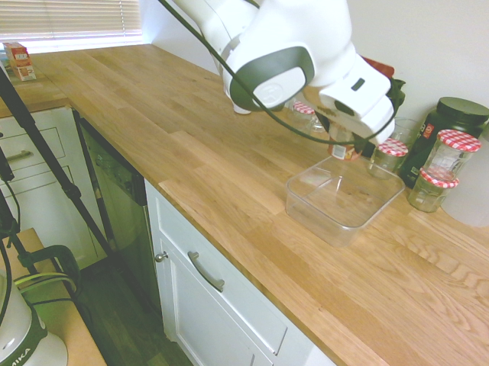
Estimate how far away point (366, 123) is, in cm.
42.8
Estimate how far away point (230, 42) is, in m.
0.382
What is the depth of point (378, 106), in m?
0.419
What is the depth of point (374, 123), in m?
0.423
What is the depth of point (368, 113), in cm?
41.9
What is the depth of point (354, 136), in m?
0.528
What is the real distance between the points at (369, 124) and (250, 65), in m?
0.192
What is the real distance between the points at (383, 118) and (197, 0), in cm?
29.7
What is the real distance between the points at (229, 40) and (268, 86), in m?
0.082
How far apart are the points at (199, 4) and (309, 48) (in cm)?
15.5
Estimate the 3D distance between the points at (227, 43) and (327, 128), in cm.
29.0
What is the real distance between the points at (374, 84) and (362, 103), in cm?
3.1
